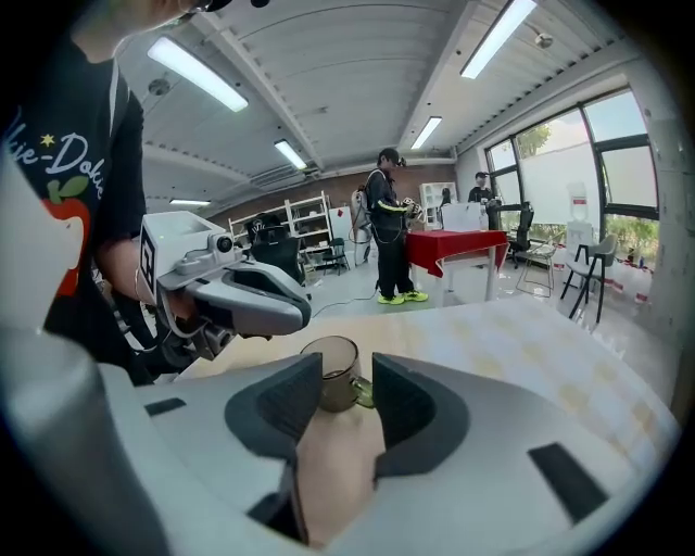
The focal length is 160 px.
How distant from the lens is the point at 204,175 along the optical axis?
8.729ft

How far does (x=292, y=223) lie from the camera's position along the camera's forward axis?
13.617 ft

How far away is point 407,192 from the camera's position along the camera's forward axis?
398.3cm

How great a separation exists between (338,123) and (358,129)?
481mm

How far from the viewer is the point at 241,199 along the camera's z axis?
449.8 centimetres

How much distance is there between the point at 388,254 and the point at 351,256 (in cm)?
231.3

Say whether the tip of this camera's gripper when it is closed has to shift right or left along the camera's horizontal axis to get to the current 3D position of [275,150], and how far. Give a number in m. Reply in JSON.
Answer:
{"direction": "left", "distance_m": 1.435}

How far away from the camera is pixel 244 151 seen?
2464 millimetres

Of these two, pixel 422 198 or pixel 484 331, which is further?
pixel 422 198

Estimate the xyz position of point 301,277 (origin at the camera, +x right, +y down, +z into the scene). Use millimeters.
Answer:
(-556, 34, 2017)

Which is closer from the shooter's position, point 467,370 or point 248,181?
point 467,370

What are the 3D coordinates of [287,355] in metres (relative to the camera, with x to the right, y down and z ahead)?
(-0.086, 0.119, 0.219)

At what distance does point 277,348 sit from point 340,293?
2.438 metres

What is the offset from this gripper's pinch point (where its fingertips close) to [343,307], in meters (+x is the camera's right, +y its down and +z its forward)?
(-0.020, 0.391, 2.062)

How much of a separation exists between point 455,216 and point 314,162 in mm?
3667

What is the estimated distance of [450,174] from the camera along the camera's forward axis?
364.4 cm

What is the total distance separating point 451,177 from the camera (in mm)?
3665

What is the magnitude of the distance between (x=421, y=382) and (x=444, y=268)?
1.282 metres

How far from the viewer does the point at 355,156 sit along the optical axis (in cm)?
362.2

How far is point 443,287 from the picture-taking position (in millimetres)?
1164

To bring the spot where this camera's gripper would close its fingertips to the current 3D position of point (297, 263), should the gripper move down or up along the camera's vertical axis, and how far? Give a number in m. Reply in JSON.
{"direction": "up", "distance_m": 0.189}

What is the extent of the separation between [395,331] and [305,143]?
136.62 inches

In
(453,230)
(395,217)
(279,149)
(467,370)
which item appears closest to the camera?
(467,370)

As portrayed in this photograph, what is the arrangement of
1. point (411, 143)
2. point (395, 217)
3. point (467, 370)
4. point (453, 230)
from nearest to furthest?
point (467, 370) < point (453, 230) < point (395, 217) < point (411, 143)

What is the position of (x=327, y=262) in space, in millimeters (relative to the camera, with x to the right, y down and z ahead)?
(-470, -322, 4187)

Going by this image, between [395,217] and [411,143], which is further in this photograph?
[411,143]

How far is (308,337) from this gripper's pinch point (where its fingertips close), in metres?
0.170
